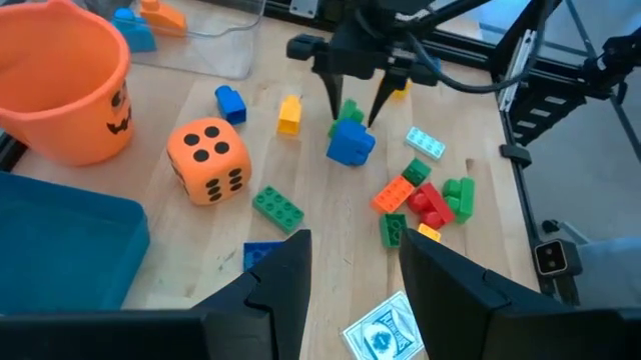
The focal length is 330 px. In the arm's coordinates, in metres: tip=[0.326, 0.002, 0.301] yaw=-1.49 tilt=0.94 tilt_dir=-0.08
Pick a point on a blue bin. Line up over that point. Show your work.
Blue bin: pixel (74, 231)
Going straight down, the gripper lands at: (275, 344)
Gap right in the picture ≈ -0.244 m
Gap up in the picture ≈ 0.111 m
Picture right, in the arm's axes = (cos(yaw), sin(yaw)) = (cos(-1.49), sin(-1.49)) = (0.081, -0.997)
Picture up, in the arm's axes = (-sin(yaw), cos(yaw)) = (0.997, 0.081)
Move = gap right × picture right + gap up × picture up = -0.244 × (0.081, -0.997) + 0.111 × (0.997, 0.081) = (0.091, 0.252) m
Target = tip + move = (0.326, 0.002) + (0.091, 0.252) = (0.417, 0.254) m
Length of the move = √(0.091² + 0.252²) = 0.268 m
Lined up before moving (within 0.02 m)? 0.268 ≥ 0.02, so no
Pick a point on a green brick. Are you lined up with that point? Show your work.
Green brick: pixel (270, 203)
Going straight down, the gripper lands at: (275, 344)
Gap right in the picture ≈ -0.021 m
Gap up in the picture ≈ 0.162 m
Picture right, in the arm's axes = (cos(yaw), sin(yaw)) = (cos(-1.49), sin(-1.49)) = (0.081, -0.997)
Picture up, in the arm's axes = (-sin(yaw), cos(yaw)) = (0.997, 0.081)
Move = gap right × picture right + gap up × picture up = -0.021 × (0.081, -0.997) + 0.162 × (0.997, 0.081) = (0.160, 0.034) m
Target = tip + move = (0.326, 0.002) + (0.160, 0.034) = (0.486, 0.036) m
Length of the move = √(0.160² + 0.034²) = 0.164 m
Lined up (within 0.02 m)? 0.164 ≥ 0.02, so no
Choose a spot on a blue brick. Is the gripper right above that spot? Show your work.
Blue brick: pixel (232, 109)
Going straight down, the gripper lands at: (275, 344)
Gap right in the picture ≈ -0.090 m
Gap up in the picture ≈ 0.300 m
Picture right, in the arm's axes = (cos(yaw), sin(yaw)) = (cos(-1.49), sin(-1.49)) = (0.081, -0.997)
Picture up, in the arm's axes = (-sin(yaw), cos(yaw)) = (0.997, 0.081)
Move = gap right × picture right + gap up × picture up = -0.090 × (0.081, -0.997) + 0.300 × (0.997, 0.081) = (0.292, 0.114) m
Target = tip + move = (0.326, 0.002) + (0.292, 0.114) = (0.618, 0.116) m
Length of the move = √(0.292² + 0.114²) = 0.313 m
Lined up (within 0.02 m)? 0.313 ≥ 0.02, so no
